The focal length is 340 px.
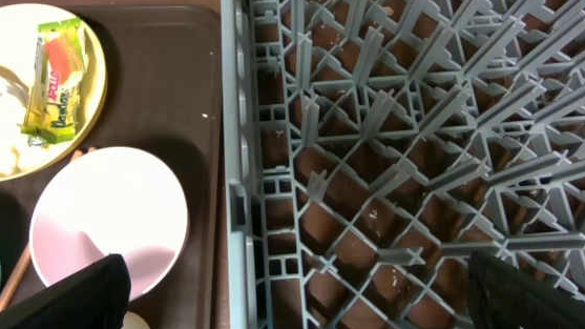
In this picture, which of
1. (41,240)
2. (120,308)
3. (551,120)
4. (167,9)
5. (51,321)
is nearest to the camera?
(51,321)

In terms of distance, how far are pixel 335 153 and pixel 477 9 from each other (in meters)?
0.208

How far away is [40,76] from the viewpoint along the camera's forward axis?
1.040 feet

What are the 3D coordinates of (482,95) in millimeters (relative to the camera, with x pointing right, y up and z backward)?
(181, 66, -323)

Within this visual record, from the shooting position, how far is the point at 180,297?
0.285 metres

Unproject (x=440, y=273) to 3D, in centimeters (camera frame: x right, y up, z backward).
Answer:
(12.3, -9.0, -28.3)

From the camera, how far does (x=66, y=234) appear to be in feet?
0.892

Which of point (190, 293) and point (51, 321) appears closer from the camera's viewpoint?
point (51, 321)

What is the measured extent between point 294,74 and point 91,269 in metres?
0.274

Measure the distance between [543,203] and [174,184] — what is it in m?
0.303

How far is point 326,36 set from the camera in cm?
34.1

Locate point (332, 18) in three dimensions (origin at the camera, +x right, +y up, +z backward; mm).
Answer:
(40, 144, -334)

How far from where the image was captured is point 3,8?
0.333 meters

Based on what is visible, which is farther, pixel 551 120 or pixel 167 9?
pixel 167 9

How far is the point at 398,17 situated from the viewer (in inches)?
13.69

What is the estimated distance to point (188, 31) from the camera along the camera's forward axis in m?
0.351

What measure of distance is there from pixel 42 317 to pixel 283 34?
0.321 m

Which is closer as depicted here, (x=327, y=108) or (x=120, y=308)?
(x=120, y=308)

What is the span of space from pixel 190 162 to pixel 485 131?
27.0 centimetres

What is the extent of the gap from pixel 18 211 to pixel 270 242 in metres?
0.231

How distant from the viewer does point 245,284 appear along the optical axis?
0.640 ft

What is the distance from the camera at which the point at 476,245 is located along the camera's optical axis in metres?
0.281

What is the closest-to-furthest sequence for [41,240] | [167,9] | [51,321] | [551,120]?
[51,321] < [41,240] < [551,120] < [167,9]
